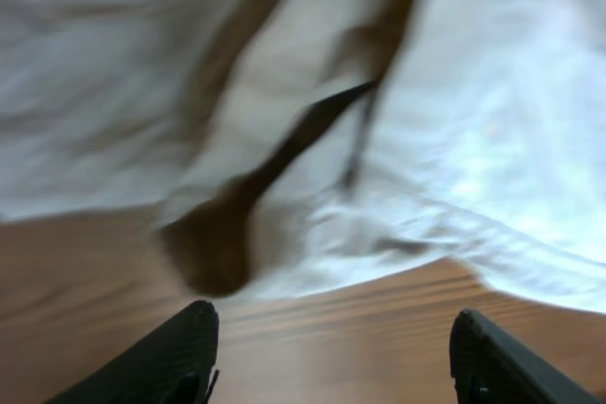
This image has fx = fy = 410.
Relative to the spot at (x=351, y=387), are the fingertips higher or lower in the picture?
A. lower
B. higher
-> B
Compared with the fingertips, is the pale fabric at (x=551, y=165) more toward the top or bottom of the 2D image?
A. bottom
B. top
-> B
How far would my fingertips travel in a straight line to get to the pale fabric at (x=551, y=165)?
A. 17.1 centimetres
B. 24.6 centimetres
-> A
